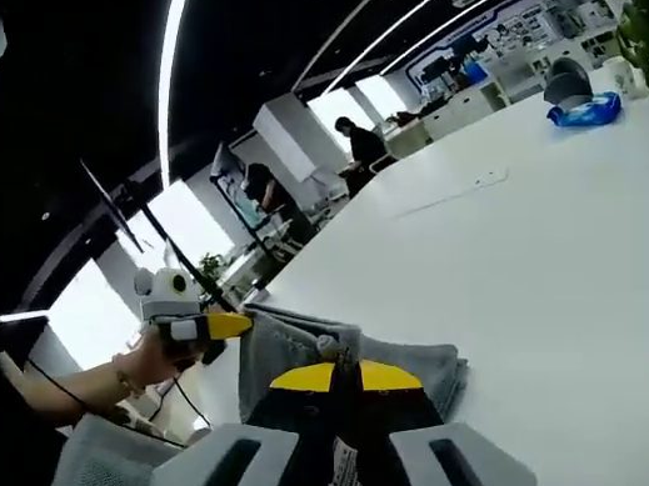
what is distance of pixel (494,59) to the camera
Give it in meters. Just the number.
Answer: 2.000
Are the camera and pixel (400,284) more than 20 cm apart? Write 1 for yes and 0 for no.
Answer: 1
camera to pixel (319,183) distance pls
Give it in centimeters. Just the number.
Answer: 361.9
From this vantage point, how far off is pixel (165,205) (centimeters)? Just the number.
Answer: 410.7
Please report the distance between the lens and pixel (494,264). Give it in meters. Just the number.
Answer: 0.240
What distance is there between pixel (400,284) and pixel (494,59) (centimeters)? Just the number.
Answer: 328.8
